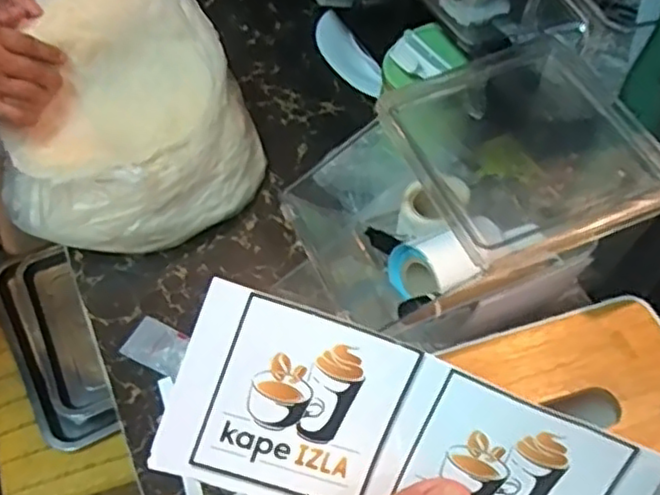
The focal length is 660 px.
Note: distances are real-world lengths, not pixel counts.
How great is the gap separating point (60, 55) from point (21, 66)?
0.194 feet

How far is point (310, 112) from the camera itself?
0.78 meters

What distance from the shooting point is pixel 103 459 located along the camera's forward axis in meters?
0.81

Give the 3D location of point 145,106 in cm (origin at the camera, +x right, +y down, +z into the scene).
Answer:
(-18.5, -13.8, 65.7)

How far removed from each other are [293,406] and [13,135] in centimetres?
55.3

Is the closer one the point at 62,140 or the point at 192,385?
the point at 192,385

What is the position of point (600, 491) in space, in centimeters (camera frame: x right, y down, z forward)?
(7.6, 7.0, 19.3)

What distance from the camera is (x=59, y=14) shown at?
62.7 cm

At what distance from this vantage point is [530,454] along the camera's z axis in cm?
19.4

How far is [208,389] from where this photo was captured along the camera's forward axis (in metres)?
0.18

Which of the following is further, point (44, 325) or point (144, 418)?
point (44, 325)

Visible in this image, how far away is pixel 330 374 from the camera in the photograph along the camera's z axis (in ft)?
0.63

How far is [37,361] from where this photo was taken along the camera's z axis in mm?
889

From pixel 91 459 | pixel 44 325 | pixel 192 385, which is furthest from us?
pixel 44 325

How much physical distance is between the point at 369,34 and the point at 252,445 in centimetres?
62.7

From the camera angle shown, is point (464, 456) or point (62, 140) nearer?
point (464, 456)

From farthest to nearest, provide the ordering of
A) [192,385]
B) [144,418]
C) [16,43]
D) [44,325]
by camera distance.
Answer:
[44,325], [16,43], [144,418], [192,385]

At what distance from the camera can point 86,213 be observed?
577 millimetres

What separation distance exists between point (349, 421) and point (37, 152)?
0.52 m

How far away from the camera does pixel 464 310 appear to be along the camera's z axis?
1.398ft

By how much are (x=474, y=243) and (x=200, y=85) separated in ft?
1.31

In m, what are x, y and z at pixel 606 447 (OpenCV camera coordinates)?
(0.076, 0.057, 0.191)

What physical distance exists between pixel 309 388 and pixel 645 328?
1.051 feet
